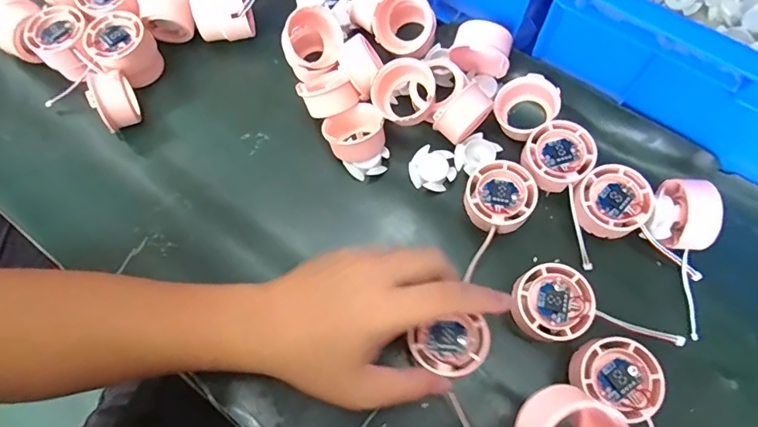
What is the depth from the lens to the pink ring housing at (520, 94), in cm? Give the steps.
Edge pixels: (503, 132), (558, 88)
Actual size across the view ≈ 6.2 cm
Size in the image = √((558 - 503)² + (132 - 88)²) = 70 px
Focal length ≈ 450 px
Depth = focal length × actual size / size in the image = 450 × 6.2 / 70 = 39.9 cm
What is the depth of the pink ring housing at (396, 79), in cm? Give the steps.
Edge pixels: (403, 57), (403, 126)
Actual size across the view ≈ 5.9 cm
Size in the image = 126 - 57 = 69 px
Depth = focal length × actual size / size in the image = 450 × 5.9 / 69 = 38.5 cm
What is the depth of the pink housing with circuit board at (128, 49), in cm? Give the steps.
Edge pixels: (94, 19), (158, 78)
Actual size across the view ≈ 8.2 cm
Size in the image = √((158 - 94)² + (78 - 19)²) = 87 px
Depth = focal length × actual size / size in the image = 450 × 8.2 / 87 = 42.4 cm
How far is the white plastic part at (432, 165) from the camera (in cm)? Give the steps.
Edge pixels: (408, 171), (457, 171)
Actual size across the view ≈ 4.3 cm
Size in the image = 457 - 408 = 49 px
Depth = focal length × actual size / size in the image = 450 × 4.3 / 49 = 39.5 cm
